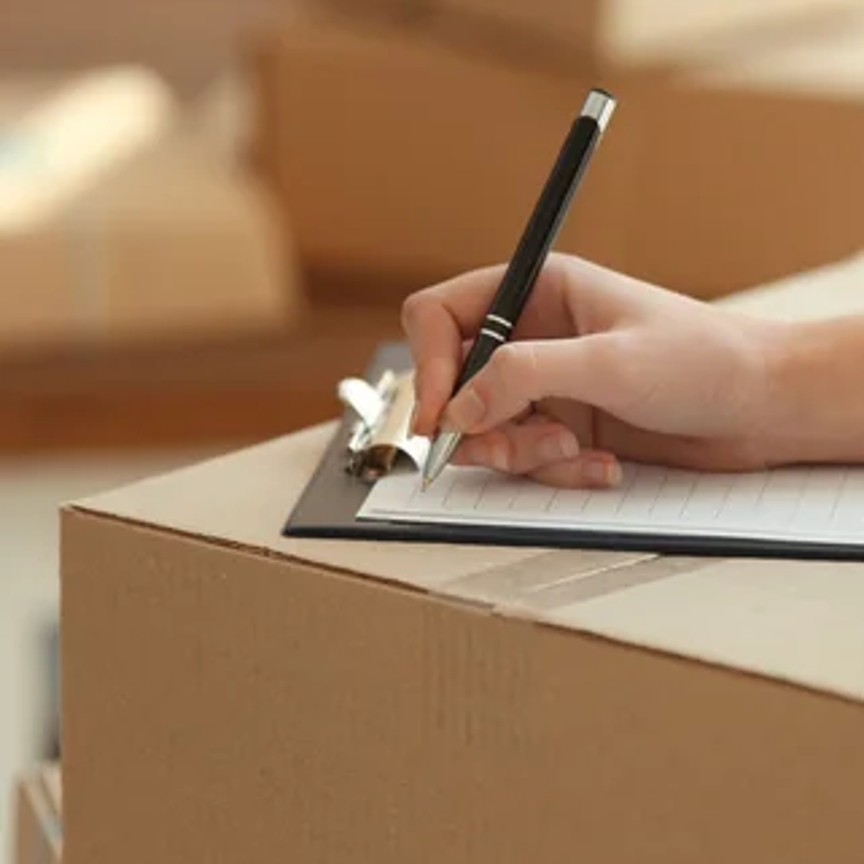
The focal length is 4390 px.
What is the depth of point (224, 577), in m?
1.155
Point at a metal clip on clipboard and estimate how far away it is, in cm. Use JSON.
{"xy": [380, 423], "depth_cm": 123.1}
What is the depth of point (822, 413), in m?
1.210
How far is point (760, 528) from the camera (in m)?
1.161
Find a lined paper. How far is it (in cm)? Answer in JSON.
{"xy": [803, 504], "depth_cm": 118.4}
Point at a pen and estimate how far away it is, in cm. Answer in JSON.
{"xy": [528, 259], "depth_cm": 120.0}
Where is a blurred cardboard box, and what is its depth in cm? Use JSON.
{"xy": [752, 135], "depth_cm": 243.1}
